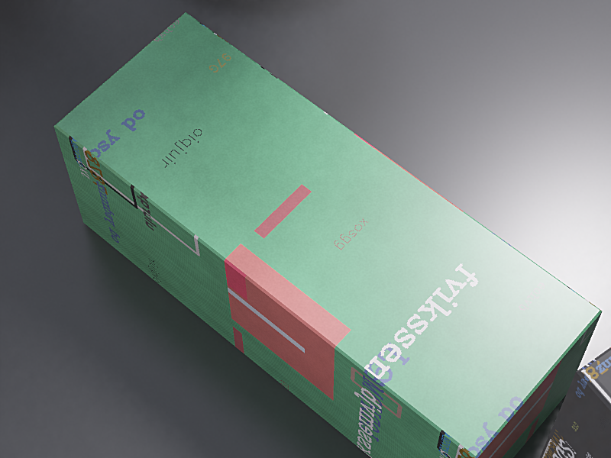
Q: Depth reading at the box located at 321,254 in meters? Round it.
A: roughly 0.46 metres
Q: Which is closer to the camera if you compare point 45,156 and point 439,209?
A: point 439,209
Q: Tell me if point 511,417 is nearer to the camera than 0.84 metres.
A: yes
Q: Camera distance of point 340,289 in meters? Round it.
A: roughly 0.46 metres
